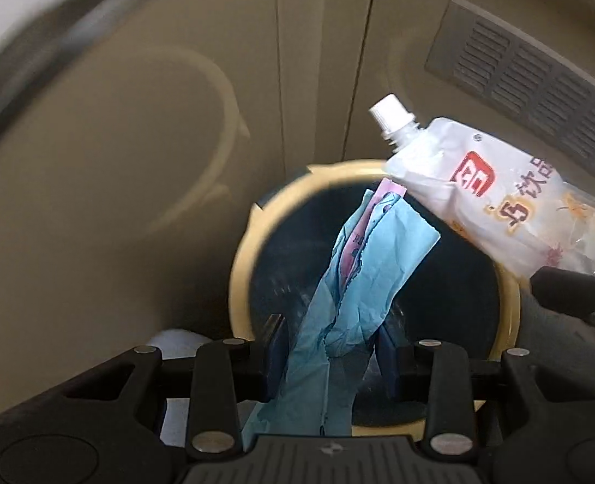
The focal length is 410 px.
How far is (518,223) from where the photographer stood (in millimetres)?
159

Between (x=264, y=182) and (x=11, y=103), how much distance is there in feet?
1.090

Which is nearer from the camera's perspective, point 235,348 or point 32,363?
point 235,348

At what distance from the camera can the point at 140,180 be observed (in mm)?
246

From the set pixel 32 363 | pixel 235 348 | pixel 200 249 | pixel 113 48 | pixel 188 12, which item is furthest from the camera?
pixel 200 249

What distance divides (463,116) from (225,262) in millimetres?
305

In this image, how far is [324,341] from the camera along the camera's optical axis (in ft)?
0.443

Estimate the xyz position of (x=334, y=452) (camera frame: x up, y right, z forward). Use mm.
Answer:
(-34, 5, 59)

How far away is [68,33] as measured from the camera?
0.438ft

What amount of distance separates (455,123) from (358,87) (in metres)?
0.224

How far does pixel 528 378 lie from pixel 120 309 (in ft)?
0.990

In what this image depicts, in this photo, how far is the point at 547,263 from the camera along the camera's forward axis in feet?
0.494

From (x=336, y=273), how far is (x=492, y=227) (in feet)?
0.241

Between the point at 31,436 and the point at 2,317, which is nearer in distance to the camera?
the point at 31,436

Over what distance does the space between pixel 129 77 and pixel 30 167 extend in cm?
6.8

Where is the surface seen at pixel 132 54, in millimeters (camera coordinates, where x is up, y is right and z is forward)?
(92, -85, 176)

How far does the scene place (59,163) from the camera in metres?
0.173

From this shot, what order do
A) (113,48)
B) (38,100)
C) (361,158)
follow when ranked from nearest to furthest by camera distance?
(38,100) < (113,48) < (361,158)

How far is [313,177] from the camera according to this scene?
0.415 meters

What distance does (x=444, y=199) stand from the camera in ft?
0.577

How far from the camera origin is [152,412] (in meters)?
0.080

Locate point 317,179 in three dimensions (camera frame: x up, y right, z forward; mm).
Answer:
(64, 20, 415)

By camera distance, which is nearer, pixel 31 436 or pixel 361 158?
pixel 31 436
